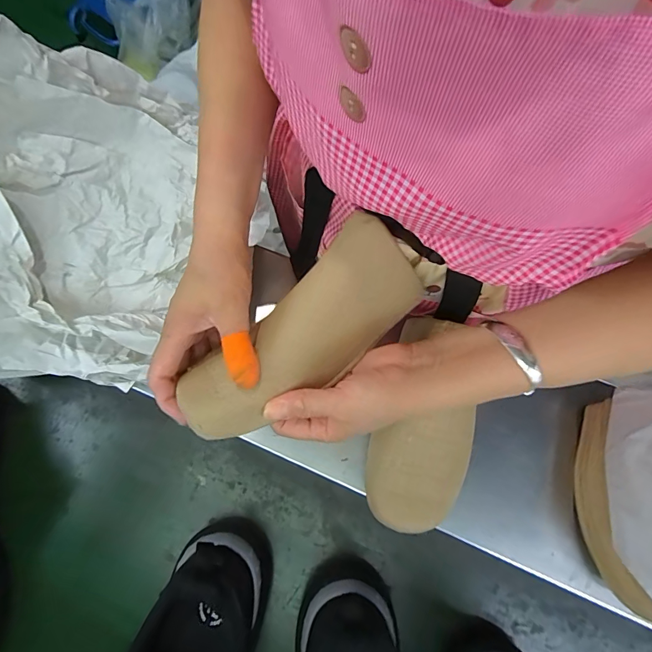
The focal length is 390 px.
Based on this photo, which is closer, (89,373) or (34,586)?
(89,373)

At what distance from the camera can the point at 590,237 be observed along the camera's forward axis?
0.188m

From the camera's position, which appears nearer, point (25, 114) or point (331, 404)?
point (331, 404)

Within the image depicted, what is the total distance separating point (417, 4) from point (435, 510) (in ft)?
1.253

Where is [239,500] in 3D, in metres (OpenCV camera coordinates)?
(-0.103, 0.208, 0.461)

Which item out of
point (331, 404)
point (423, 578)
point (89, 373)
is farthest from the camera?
point (423, 578)

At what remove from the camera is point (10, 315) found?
410 millimetres

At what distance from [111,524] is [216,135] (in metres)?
0.524

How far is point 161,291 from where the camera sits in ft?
1.424

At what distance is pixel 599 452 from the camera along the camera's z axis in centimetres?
41.3

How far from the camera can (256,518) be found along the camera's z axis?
455mm

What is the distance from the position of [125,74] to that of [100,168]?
111 millimetres

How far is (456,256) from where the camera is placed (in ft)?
0.810

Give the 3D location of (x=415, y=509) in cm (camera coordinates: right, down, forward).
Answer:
(8.6, 17.5, 36.9)

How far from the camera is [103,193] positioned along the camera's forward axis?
0.453 metres

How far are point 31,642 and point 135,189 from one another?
53.5cm

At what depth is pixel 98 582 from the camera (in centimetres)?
50.5

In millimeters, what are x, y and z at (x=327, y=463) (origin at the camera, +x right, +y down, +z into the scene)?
(2, 160, 452)

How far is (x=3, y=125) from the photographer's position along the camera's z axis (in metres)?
0.430

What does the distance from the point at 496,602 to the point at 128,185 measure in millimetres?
637

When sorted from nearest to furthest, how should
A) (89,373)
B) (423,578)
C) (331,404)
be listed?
(331,404)
(89,373)
(423,578)

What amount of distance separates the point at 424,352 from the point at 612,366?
0.117 meters
